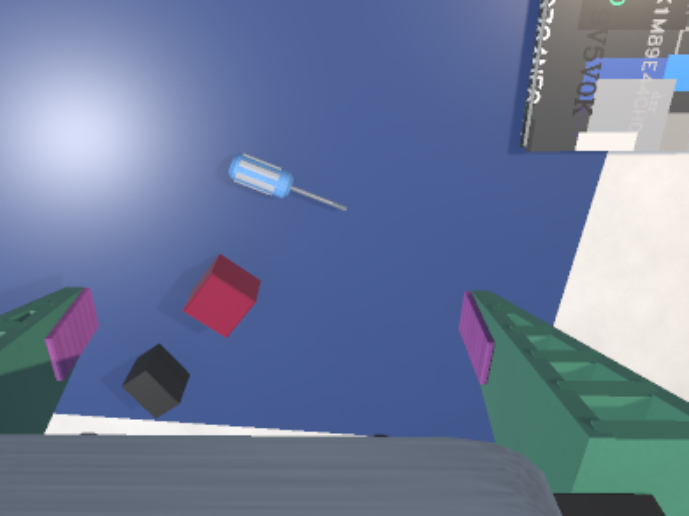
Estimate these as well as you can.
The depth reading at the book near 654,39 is 32cm.
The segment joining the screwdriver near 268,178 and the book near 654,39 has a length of 25cm.
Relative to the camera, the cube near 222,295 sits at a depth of 35cm.
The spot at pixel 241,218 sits 37cm from the camera.
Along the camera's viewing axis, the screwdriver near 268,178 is 34cm out.
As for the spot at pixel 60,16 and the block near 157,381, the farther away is the block near 157,381.
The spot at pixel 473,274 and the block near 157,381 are 24cm apart.
